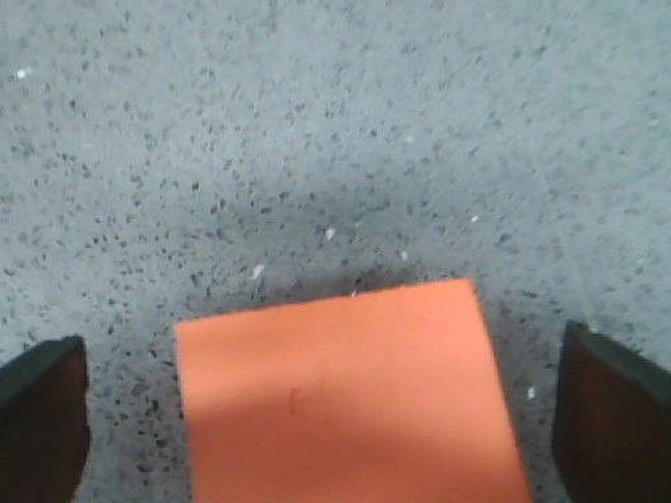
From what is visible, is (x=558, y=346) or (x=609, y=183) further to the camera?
(x=609, y=183)

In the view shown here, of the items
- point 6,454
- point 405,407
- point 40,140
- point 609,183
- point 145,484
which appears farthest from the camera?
point 609,183

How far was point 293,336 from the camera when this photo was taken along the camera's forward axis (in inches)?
4.92

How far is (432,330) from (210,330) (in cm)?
4.3

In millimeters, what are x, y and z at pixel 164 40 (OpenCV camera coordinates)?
(-55, -68, 209)

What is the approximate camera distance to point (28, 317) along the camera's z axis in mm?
177

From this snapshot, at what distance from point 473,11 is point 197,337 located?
0.538ft

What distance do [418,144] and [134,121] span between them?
0.089 meters

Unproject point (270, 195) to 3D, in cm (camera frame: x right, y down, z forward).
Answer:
(-2.0, -1.7, 19.7)

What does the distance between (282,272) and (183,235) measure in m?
0.031

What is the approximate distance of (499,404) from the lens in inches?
4.91

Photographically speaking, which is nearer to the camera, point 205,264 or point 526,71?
point 205,264

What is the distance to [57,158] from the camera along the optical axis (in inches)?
7.56

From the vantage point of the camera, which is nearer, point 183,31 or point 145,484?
point 145,484

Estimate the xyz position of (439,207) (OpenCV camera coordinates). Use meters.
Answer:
(0.032, -0.014, 0.204)

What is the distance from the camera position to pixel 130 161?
195 mm

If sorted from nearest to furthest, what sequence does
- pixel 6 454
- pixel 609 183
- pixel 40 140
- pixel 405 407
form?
pixel 6 454, pixel 405 407, pixel 40 140, pixel 609 183

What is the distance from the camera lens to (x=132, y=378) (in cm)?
17.6

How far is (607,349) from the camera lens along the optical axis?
3.62 inches

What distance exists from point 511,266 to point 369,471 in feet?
0.333

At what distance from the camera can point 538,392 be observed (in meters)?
0.190

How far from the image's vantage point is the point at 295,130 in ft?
0.674

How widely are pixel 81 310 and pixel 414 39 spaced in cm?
13.7
